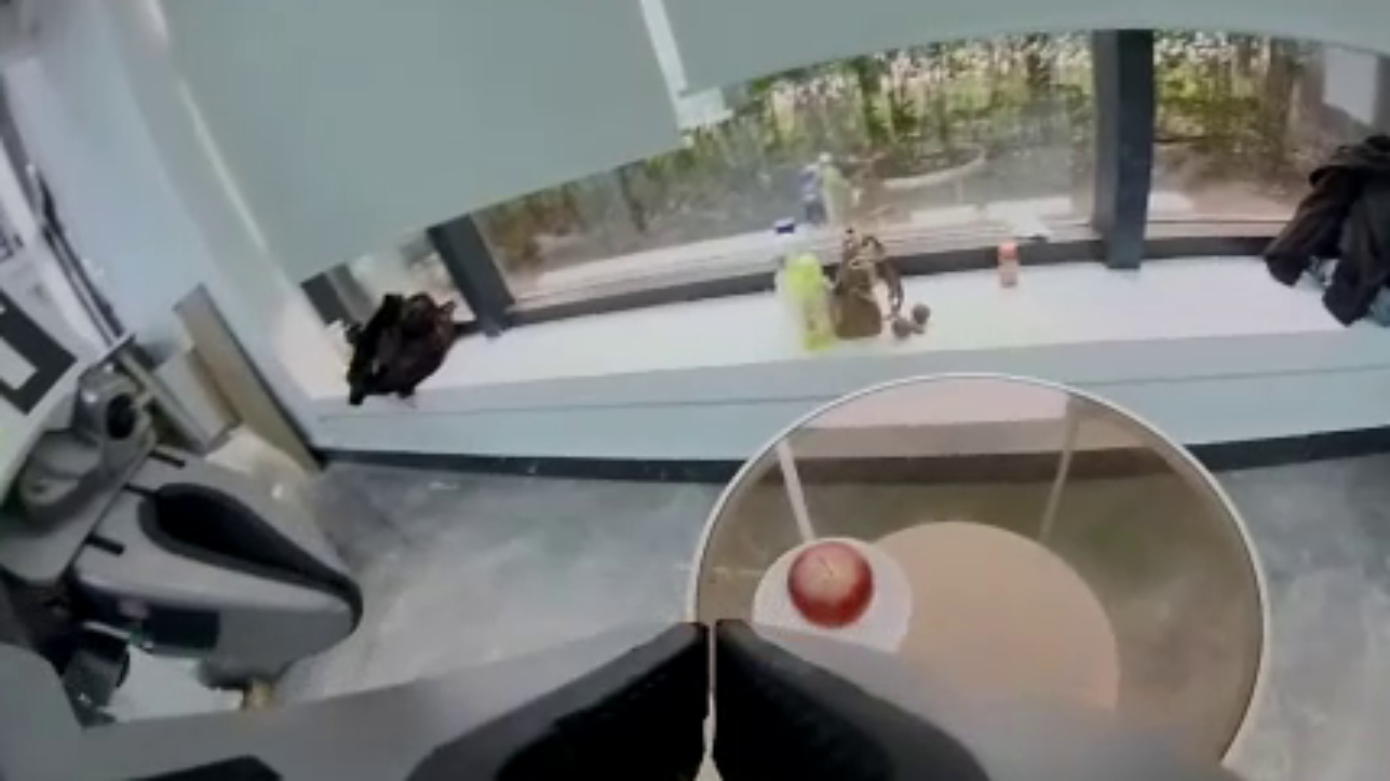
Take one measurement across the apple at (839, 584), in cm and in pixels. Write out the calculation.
Physical size: about 7.8 cm
Endpoints: (788, 584), (873, 584)
Apparent size = 873 - 788 = 85 px
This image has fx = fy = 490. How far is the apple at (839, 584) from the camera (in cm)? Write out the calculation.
Depth = focal length * physical size / apparent size = 490 * 7.8 / 85 = 45.0 cm
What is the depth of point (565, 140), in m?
1.010
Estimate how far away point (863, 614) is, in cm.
43.4
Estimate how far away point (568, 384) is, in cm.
119.5
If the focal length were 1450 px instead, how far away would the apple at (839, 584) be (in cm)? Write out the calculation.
Depth = focal length * physical size / apparent size = 1450 * 7.8 / 85 = 133.1 cm
